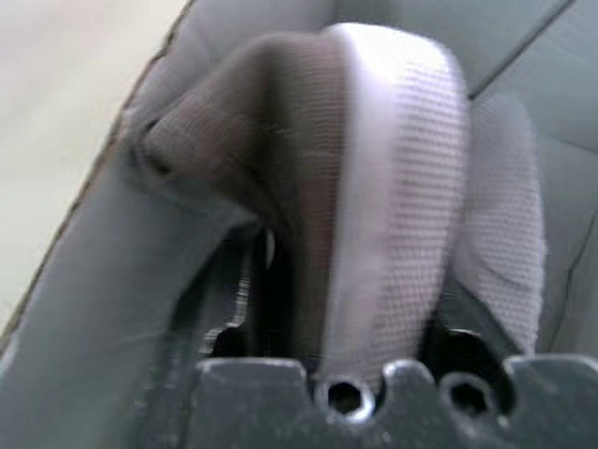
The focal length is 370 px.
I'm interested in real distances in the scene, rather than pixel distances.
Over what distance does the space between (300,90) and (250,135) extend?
1.3cm

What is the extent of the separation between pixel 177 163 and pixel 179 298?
26 mm

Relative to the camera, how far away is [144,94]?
0.065 m

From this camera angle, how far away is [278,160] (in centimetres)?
6.8

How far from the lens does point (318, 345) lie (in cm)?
6.1

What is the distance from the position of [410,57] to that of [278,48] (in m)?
0.023

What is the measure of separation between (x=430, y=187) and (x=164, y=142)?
50 millimetres

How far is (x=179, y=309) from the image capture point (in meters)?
0.063

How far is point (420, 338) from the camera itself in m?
0.061

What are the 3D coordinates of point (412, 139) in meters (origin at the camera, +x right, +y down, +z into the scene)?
(0.018, -0.013, 0.058)

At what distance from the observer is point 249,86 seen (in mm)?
67

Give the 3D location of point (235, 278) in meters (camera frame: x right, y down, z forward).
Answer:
(-0.011, 0.010, 0.065)

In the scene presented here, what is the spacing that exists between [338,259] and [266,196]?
2.3 cm

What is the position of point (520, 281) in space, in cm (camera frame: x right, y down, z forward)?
(4.5, 1.2, 7.3)

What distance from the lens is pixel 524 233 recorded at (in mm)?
76

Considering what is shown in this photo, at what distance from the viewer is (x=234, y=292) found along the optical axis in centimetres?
6.3

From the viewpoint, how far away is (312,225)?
0.203 feet
